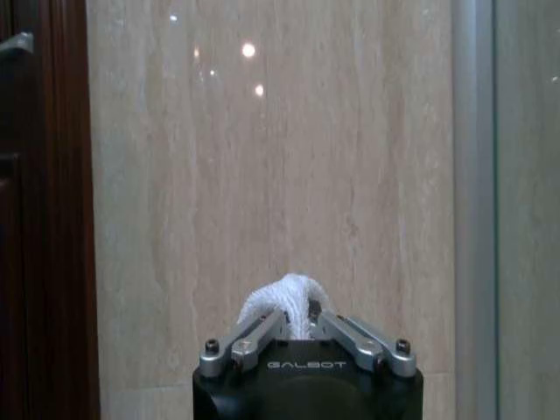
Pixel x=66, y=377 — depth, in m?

The camera is 0.371 m from pixel x=66, y=377.

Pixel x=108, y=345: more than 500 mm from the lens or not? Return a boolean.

false

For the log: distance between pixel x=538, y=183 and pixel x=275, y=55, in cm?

My estimate is 38.4 cm.

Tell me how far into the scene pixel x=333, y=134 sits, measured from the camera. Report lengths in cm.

38.6 cm or so.

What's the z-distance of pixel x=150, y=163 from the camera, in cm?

Looks like 38.6 cm.

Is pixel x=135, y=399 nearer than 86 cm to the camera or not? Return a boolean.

true

